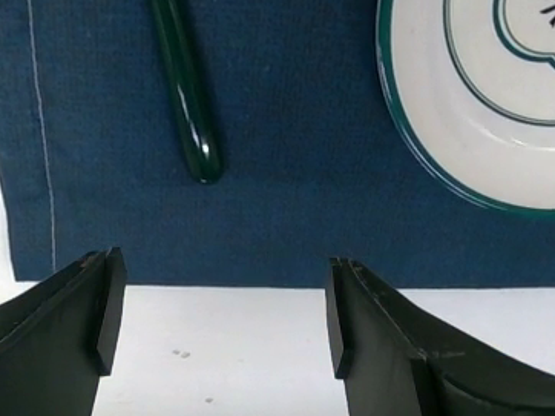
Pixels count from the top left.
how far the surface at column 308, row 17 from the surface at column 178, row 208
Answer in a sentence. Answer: That's roughly 9.6 cm.
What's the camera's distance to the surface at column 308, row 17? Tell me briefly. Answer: Maybe 22.1 cm.
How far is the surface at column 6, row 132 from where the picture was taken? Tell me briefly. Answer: Approximately 23.2 cm.
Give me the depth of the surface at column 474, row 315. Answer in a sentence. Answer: The depth is 31.9 cm.
